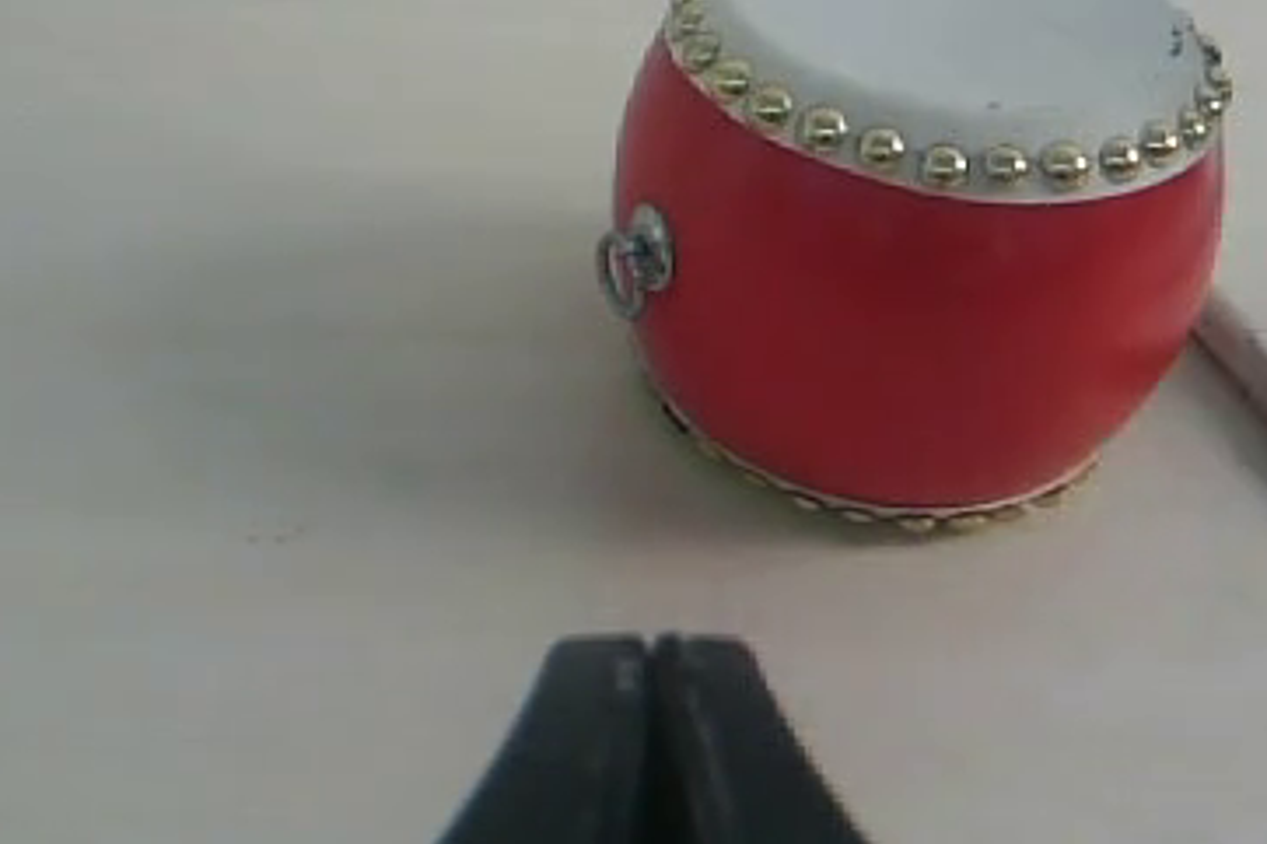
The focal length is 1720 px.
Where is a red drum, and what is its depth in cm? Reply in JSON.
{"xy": [908, 257], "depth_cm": 34.5}
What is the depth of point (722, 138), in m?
0.358
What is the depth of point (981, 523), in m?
0.406
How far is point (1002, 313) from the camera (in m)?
0.350
